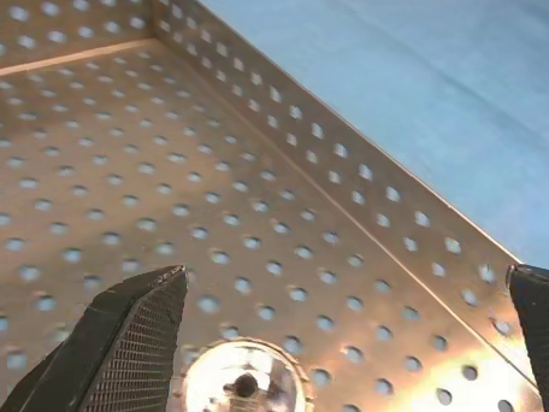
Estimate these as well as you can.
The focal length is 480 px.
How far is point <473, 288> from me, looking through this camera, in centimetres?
Approximately 19.4 centimetres
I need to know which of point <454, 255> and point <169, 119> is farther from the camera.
Point <169, 119>
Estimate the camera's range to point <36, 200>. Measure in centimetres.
Approximately 21.3 centimetres
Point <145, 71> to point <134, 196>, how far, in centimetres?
Approximately 10.3 centimetres
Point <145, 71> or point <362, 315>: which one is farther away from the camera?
Point <145, 71>
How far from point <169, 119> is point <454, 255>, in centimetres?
Approximately 16.3 centimetres
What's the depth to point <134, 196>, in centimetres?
Approximately 22.2 centimetres
